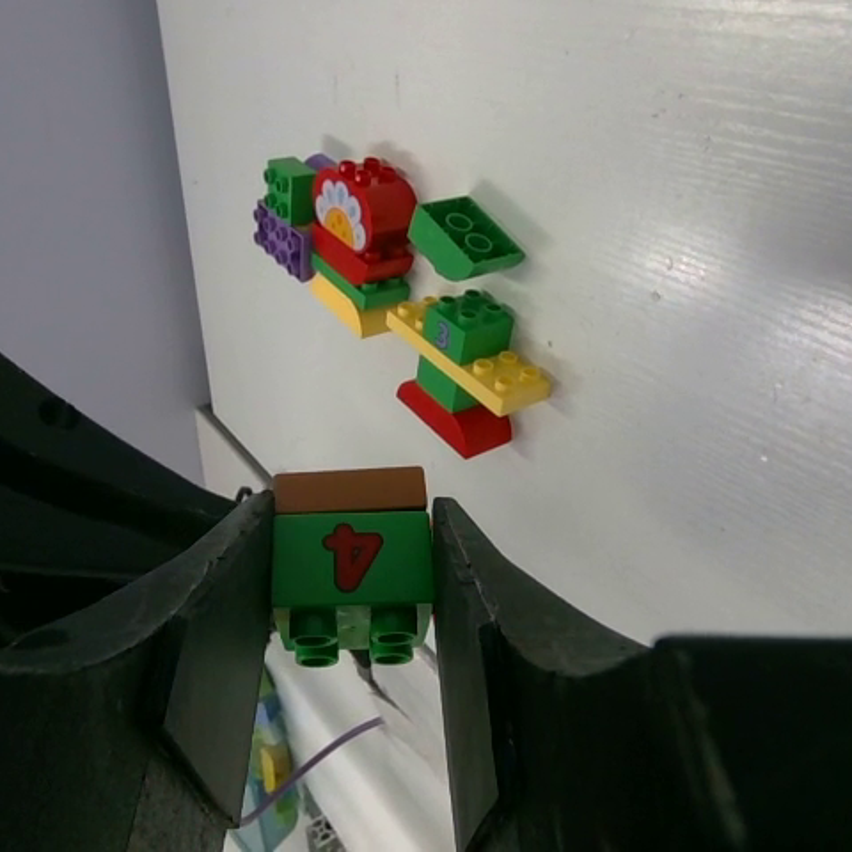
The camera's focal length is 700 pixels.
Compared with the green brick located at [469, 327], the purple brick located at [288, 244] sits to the left in the photo.
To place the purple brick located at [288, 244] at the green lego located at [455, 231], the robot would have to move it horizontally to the right in the image.
